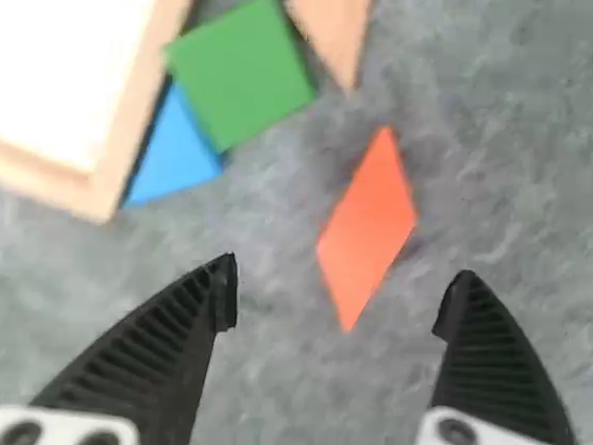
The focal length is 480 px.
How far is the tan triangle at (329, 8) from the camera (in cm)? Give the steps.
Real span: about 2.4 cm
Endpoints: (288, 0), (368, 16)
Apparent span = sqrt((368 - 288)^2 + (16 - 0)^2) = 82 px
Distance = focal length * real span / apparent span = 480 * 2.4 / 82 = 14.0 cm
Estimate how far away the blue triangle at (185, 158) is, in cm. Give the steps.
Real span: about 2.4 cm
Endpoints: (148, 144), (219, 171)
Apparent span = sqrt((219 - 148)^2 + (171 - 144)^2) = 76 px
Distance = focal length * real span / apparent span = 480 * 2.4 / 76 = 15.2 cm
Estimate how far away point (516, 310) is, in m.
0.184
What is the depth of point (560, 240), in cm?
17.5
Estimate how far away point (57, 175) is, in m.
0.156
